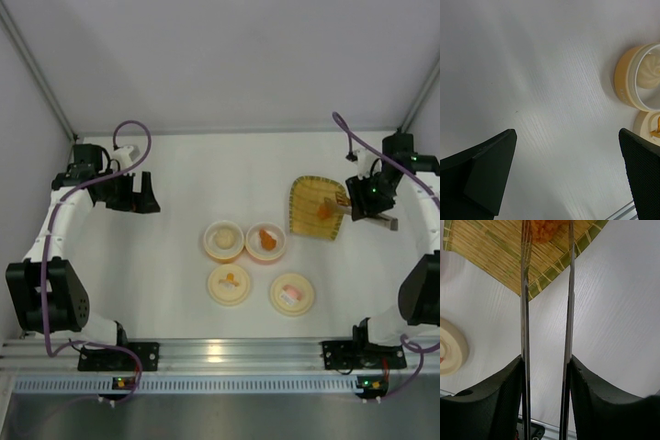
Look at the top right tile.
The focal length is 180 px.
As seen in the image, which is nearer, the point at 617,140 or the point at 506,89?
the point at 506,89

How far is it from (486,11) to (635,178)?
260 millimetres

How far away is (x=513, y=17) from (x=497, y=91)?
105mm

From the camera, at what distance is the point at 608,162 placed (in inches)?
13.58

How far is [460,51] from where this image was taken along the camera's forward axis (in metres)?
0.244

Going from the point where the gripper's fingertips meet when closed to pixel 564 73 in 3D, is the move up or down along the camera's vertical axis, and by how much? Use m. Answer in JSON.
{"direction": "up", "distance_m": 0.079}

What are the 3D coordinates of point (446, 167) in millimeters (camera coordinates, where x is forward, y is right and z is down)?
(76, -42, 23)

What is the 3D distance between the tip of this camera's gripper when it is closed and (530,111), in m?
0.143

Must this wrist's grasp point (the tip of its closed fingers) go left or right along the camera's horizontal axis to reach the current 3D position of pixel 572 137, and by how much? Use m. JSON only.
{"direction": "right", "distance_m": 0.027}

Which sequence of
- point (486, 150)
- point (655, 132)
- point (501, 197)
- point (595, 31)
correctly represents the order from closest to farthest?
1. point (486, 150)
2. point (501, 197)
3. point (595, 31)
4. point (655, 132)

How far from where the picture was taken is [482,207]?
96 mm

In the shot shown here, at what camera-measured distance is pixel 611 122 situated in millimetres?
328

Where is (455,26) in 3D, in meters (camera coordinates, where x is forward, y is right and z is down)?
(0.238, -0.121, -0.107)

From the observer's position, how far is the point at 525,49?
264mm

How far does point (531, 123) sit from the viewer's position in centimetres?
28.8

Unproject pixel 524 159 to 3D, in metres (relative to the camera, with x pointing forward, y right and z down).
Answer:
(0.297, -0.041, 0.081)

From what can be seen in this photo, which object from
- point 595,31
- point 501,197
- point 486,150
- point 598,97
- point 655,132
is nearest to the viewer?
point 486,150

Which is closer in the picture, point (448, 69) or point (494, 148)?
point (494, 148)

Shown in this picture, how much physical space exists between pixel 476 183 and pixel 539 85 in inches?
8.02

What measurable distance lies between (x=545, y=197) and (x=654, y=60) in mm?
302

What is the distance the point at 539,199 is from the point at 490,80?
219 mm

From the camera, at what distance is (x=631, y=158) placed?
0.388 feet

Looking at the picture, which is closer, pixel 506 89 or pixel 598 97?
pixel 506 89

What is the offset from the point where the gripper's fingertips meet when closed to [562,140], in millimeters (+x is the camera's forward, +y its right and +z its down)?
(160, 8, 33)

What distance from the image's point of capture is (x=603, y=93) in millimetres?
312

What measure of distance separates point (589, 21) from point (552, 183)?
0.282m

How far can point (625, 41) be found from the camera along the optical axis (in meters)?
0.304
